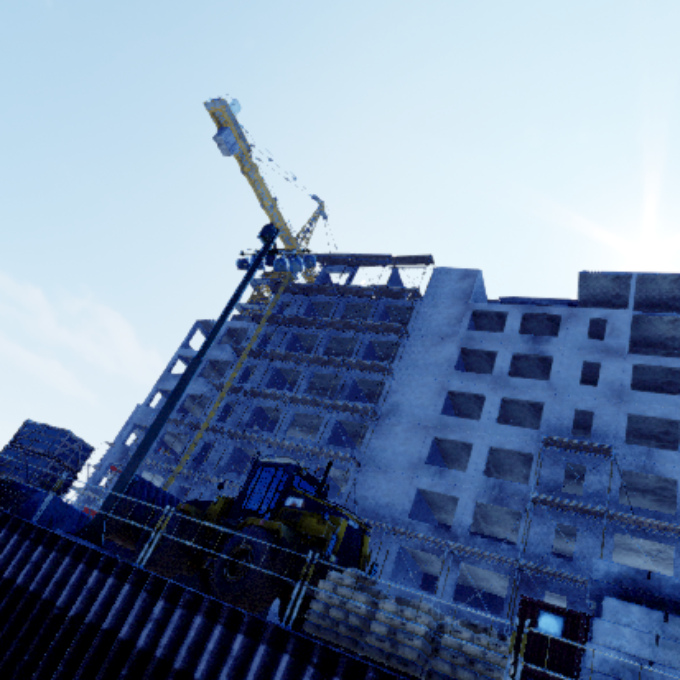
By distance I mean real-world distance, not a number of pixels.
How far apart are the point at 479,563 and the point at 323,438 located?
14.8 metres

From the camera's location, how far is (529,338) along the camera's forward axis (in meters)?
39.9

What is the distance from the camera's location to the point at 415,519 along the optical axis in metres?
36.9

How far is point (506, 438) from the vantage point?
3543cm

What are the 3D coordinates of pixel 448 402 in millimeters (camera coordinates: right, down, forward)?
(8616, 5018, 41302)

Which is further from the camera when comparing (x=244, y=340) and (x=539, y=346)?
(x=244, y=340)

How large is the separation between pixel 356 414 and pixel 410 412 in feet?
14.3

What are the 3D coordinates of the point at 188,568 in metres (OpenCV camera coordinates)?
(-5.36, 8.17, 18.56)

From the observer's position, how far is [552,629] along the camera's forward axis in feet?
69.1

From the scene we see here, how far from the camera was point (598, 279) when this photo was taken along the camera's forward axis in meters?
42.0

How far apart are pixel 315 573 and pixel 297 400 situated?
30741 mm

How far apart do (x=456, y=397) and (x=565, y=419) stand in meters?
8.50

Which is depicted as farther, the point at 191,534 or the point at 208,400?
the point at 208,400

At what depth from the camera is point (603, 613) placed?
27.2 feet

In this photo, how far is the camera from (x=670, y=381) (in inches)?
1433

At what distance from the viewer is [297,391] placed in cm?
4438

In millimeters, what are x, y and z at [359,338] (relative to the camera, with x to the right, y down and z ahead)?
(1781, -44, 45971)

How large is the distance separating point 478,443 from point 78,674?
29.7 metres

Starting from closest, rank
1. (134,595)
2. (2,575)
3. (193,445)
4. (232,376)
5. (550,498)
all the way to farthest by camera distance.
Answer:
1. (134,595)
2. (2,575)
3. (550,498)
4. (193,445)
5. (232,376)

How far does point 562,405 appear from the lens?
35545mm

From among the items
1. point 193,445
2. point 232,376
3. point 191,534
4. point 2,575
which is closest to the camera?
point 2,575

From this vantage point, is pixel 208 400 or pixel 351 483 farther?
pixel 208 400

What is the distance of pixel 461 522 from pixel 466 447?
6.51 metres
